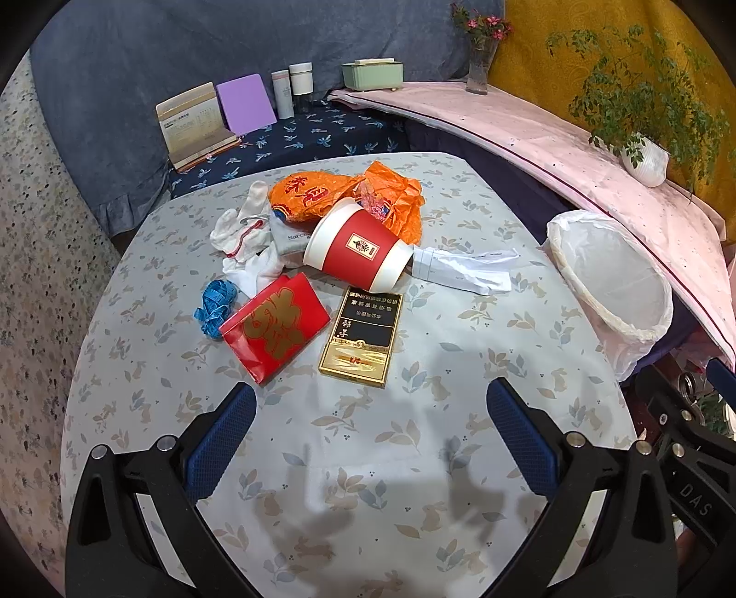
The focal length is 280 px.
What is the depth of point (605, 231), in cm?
36.0
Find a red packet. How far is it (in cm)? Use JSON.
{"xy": [279, 320], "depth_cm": 23.3}
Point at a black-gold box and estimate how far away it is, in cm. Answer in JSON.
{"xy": [359, 347], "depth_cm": 23.8}
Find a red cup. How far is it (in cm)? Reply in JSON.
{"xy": [351, 245], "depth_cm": 25.0}
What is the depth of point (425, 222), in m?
0.357
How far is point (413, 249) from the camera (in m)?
0.274
